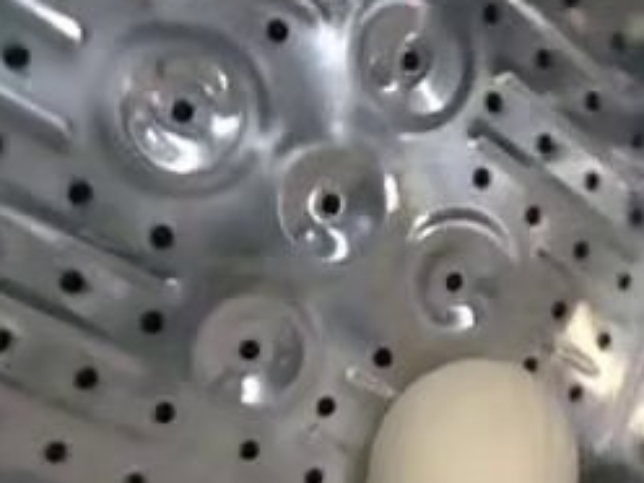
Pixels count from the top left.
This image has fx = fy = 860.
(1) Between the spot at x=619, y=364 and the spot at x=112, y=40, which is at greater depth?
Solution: The spot at x=619, y=364.
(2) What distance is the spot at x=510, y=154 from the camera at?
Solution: 293 mm.
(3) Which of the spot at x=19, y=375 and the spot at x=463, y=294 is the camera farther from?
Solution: The spot at x=463, y=294.
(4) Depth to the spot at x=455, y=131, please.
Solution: 285 mm.
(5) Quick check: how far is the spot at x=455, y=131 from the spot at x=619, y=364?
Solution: 107 mm.
